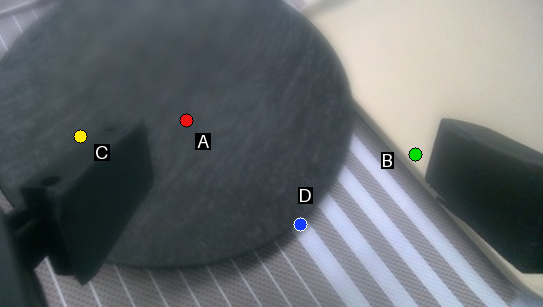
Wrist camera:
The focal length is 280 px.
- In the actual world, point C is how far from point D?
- It's about 5.3 in.
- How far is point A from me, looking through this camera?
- Depth: 6.7 in.
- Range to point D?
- 6.5 in or so.
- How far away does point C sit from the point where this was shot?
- 6.0 in from the camera.
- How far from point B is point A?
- That's roughly 6.1 in.
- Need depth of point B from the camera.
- Maybe 7.6 in.
